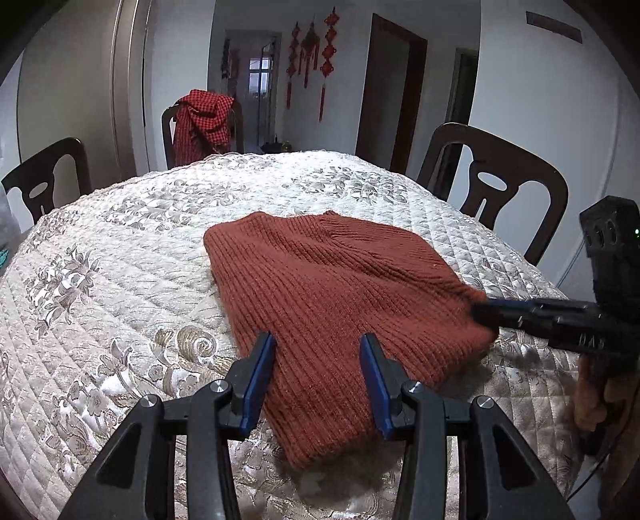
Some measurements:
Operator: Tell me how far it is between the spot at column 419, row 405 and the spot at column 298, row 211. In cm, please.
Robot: About 29.2 centimeters, straight-line.
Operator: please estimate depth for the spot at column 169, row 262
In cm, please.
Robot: The camera is 22.5 centimeters from the spot at column 169, row 262.
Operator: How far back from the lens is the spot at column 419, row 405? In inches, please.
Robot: 2.6 inches from the camera.
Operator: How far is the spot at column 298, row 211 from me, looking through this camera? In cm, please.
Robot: 32.3 centimeters or so.
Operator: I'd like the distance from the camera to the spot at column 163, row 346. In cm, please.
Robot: Looks like 15.3 centimeters.
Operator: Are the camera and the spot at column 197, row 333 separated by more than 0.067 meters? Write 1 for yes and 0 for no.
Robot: 1
